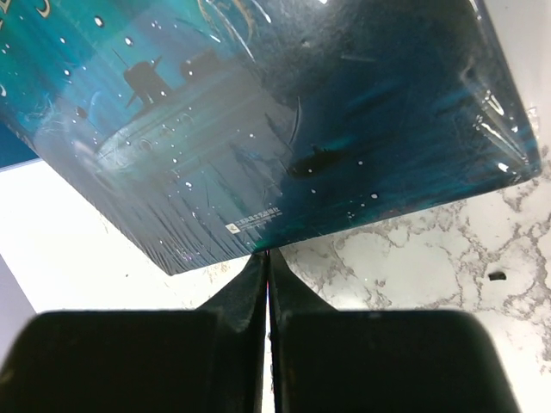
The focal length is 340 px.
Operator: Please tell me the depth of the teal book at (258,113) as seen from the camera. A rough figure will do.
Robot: About 93 millimetres.
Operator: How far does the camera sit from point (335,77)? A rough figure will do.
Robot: About 80 millimetres.
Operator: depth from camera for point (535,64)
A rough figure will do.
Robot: About 82 millimetres.
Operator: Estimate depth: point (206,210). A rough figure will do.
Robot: About 125 millimetres.
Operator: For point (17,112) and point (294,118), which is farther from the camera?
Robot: Point (17,112).
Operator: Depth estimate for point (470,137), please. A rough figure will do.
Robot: About 80 millimetres.
